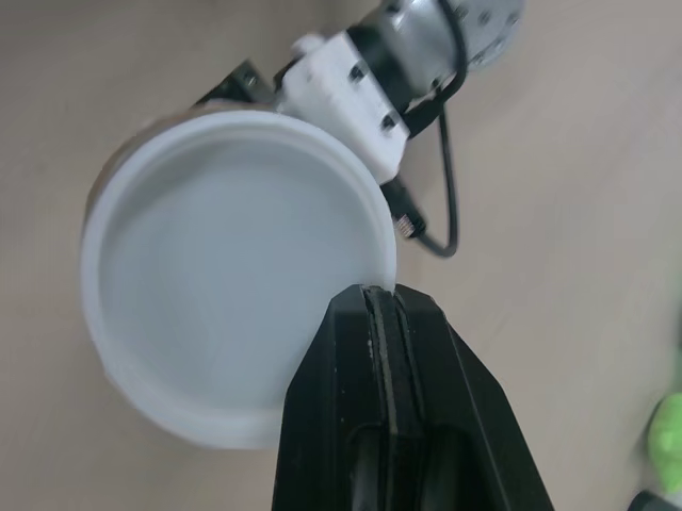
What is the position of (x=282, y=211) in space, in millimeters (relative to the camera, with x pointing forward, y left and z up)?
(96, 14, 11)

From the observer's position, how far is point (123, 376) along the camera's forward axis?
0.08 m

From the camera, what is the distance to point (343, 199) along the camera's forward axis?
0.308ft

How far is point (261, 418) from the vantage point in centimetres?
9.6

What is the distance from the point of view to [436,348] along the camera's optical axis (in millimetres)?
68

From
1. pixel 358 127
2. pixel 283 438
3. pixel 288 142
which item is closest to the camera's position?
pixel 283 438

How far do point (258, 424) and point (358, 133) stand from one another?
0.10m

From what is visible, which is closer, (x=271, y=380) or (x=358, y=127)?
(x=271, y=380)

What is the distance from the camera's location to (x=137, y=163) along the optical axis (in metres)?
0.07

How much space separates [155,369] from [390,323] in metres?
0.05

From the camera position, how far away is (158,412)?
8.5cm

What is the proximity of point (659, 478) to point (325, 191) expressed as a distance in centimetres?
58.0

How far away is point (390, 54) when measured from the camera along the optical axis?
191mm

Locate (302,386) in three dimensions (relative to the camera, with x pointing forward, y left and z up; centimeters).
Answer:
(6.5, 0.6, -2.0)

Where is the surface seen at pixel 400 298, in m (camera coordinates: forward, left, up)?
(0.085, -0.012, -0.008)

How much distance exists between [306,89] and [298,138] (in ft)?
0.24

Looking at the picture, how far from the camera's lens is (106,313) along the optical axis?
84 millimetres

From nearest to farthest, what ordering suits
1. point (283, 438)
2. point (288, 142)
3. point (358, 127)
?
1. point (283, 438)
2. point (288, 142)
3. point (358, 127)

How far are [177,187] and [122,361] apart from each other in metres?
0.04

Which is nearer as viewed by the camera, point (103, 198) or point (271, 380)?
point (103, 198)

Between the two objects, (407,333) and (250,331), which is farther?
(250,331)

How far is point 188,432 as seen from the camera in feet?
0.29
